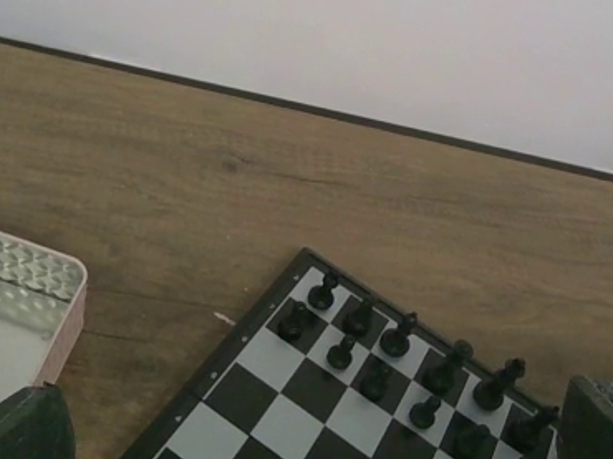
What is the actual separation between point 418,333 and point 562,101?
33.9 centimetres

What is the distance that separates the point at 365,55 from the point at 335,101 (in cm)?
5.9

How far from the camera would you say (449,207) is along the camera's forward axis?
57.0 centimetres

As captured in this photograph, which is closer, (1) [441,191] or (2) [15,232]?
(2) [15,232]

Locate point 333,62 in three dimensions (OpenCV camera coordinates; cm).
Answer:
(2.6, -15.8, 60.3)

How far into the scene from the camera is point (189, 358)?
15.77 inches

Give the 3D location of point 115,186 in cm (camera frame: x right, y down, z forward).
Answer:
(-13.9, -3.2, 47.2)

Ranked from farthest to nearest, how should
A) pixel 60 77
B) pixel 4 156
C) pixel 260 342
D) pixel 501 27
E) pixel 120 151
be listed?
pixel 501 27 > pixel 60 77 > pixel 120 151 > pixel 4 156 > pixel 260 342

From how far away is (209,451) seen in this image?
1.150ft

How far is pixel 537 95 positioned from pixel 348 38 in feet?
0.68

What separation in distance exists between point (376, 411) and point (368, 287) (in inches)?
3.74

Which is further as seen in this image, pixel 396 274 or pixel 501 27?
pixel 501 27

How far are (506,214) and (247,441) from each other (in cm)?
33.7

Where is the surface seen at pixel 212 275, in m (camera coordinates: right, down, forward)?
(-0.064, 0.031, 0.446)

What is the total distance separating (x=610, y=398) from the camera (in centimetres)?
8.4

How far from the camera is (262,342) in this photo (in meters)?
0.40

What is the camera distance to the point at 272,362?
15.67 inches

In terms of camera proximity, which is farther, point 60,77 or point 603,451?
point 60,77

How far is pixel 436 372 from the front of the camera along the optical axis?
1.375 ft

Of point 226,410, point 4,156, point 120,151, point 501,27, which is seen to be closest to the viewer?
point 226,410

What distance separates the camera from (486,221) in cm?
57.2

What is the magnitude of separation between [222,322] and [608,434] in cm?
35.7

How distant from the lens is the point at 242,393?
378 mm
